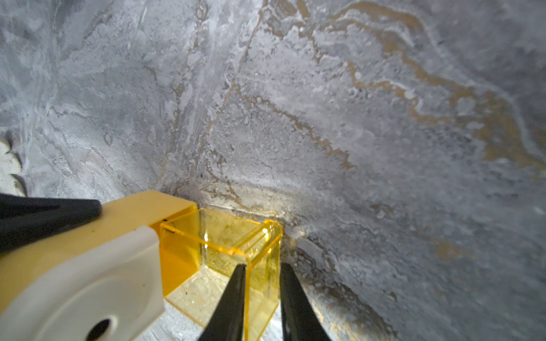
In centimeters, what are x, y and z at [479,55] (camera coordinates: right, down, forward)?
(7.1, -3.4, 6.3)

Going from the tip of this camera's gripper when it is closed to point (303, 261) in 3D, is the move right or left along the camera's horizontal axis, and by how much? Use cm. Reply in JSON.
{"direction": "right", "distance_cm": 2.0}

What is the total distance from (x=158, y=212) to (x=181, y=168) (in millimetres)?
32

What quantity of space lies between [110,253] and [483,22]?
155mm

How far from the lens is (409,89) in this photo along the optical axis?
73 mm

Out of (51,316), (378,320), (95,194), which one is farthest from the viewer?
(95,194)

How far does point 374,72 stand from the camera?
3.03 inches

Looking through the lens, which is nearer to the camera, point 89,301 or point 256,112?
point 89,301

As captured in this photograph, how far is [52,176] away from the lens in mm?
238

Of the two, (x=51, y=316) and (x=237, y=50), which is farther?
(x=237, y=50)

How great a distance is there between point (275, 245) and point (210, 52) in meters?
0.107

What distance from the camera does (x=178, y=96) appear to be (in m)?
0.127

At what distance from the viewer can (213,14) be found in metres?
0.108

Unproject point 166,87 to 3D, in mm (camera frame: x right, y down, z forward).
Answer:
(-67, -51, 131)

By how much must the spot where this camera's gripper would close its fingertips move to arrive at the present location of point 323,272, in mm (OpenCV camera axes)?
(29, -1, 1)

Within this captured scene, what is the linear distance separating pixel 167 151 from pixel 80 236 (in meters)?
0.065

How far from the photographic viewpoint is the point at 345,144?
0.278 ft

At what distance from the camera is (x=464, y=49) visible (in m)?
0.065

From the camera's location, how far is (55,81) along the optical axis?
20.5cm

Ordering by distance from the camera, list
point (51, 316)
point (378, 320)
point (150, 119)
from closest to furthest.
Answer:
point (51, 316), point (378, 320), point (150, 119)

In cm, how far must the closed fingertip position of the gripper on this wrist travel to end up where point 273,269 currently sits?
0.6

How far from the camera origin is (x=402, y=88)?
73mm

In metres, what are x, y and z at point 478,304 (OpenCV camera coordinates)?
(0.079, 0.047, 0.071)

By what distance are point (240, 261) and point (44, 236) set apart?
0.306ft

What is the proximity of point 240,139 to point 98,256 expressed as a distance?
0.078 meters

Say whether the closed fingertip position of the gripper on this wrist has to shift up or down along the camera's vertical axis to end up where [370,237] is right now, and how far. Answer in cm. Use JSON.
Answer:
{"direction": "up", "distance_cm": 2.2}
